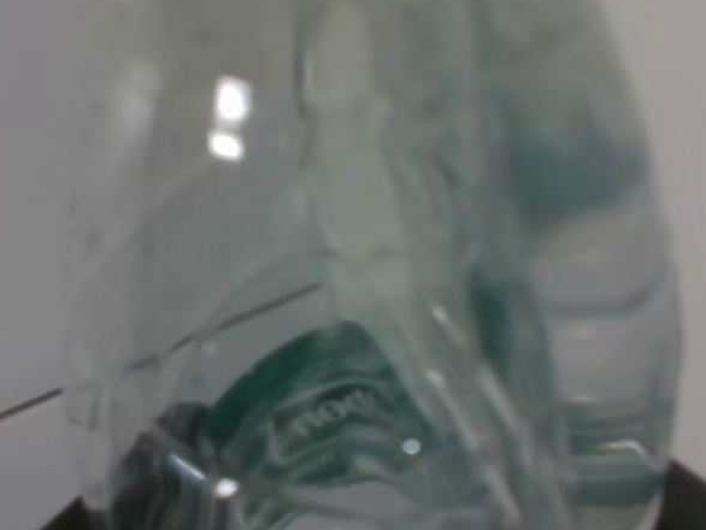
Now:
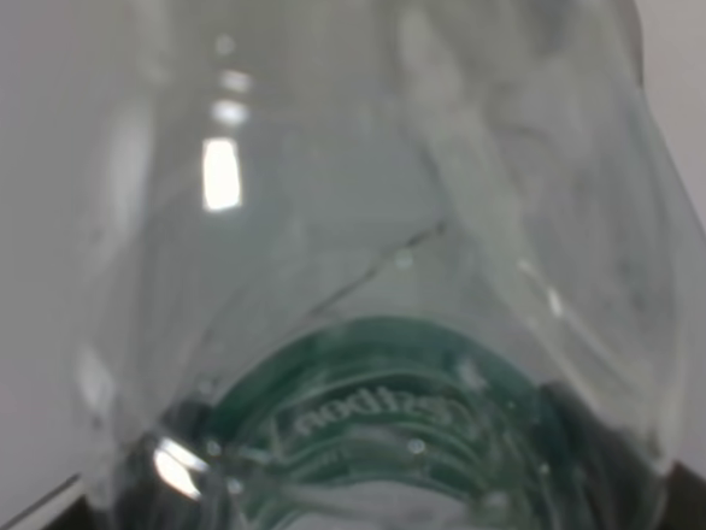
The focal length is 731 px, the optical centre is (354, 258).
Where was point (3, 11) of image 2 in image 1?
out of view
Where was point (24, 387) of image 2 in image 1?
out of view
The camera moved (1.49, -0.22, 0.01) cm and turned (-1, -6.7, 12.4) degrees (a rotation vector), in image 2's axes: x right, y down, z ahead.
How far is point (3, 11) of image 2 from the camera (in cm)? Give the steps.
Match in image 1: out of view, so can't triangulate
Estimated depth ≈ 22.6 cm
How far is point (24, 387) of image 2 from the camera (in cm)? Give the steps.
Match in image 1: out of view, so can't triangulate
Estimated depth ≈ 23.0 cm
